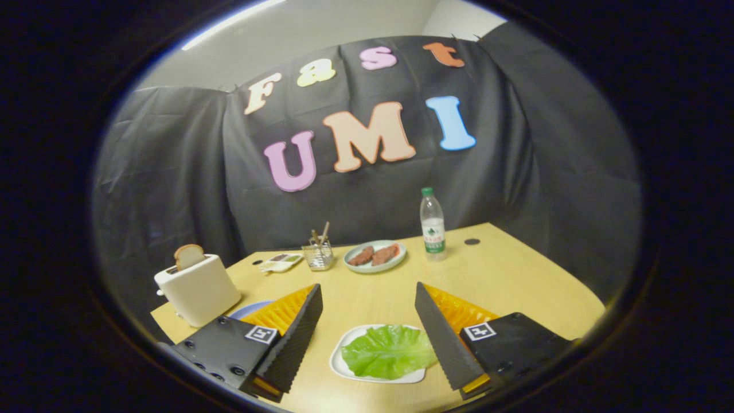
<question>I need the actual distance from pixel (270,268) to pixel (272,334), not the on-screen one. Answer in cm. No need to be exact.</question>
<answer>70</answer>
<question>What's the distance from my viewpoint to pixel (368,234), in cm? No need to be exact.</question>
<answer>88</answer>
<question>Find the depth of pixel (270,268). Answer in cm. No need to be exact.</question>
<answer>64</answer>
